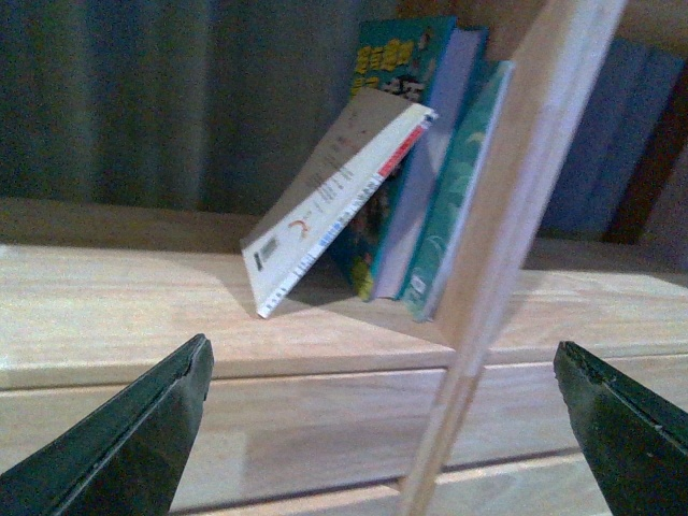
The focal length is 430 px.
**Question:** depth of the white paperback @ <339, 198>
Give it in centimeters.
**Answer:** 35 cm

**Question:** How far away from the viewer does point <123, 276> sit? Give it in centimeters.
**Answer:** 38 cm

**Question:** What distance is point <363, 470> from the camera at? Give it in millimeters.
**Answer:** 394 mm

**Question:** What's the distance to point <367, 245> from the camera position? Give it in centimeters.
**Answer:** 41 cm

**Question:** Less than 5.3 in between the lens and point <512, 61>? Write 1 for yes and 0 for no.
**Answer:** 0

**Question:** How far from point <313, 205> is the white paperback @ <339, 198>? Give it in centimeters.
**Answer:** 4 cm

